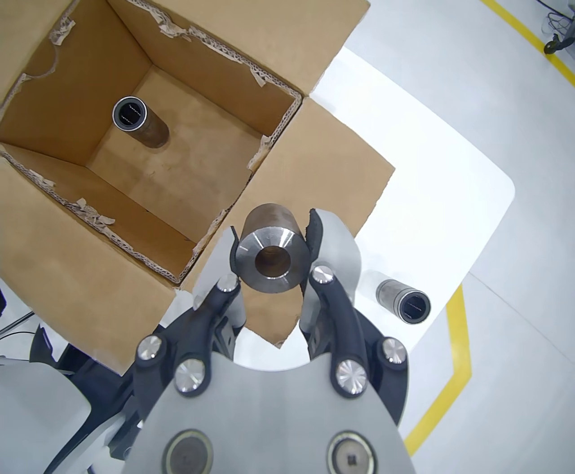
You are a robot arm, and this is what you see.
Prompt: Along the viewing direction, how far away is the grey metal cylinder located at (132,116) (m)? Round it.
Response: about 0.31 m

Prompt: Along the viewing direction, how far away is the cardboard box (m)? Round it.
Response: about 0.23 m

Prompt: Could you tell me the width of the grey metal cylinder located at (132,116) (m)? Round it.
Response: about 0.05 m

